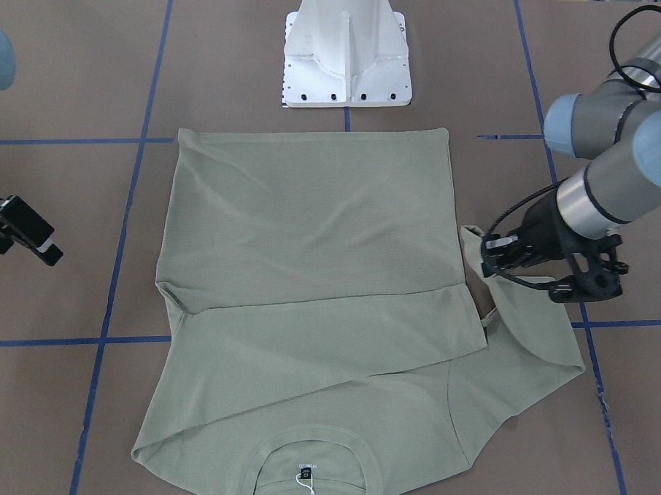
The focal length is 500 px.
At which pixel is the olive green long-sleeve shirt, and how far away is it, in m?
(329, 348), 0.815 m
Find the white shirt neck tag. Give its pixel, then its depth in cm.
(304, 478), 73.5 cm
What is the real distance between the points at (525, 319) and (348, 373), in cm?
30.9
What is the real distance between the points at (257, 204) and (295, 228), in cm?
9.0
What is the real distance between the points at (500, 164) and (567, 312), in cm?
32.2
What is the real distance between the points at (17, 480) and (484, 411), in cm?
69.0
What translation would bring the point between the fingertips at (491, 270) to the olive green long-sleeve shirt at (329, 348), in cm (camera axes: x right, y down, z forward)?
-24.1, 12.8, 9.9
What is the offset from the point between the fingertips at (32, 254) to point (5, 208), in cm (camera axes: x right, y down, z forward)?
4.3, -4.5, -10.2
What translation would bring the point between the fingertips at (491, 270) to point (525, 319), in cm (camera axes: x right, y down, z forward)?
8.4, 8.4, 12.8
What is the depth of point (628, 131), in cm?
55.7
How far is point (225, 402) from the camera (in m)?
0.775
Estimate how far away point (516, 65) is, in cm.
111.3
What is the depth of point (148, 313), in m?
0.835
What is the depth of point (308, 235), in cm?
90.1
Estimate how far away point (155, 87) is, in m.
1.028
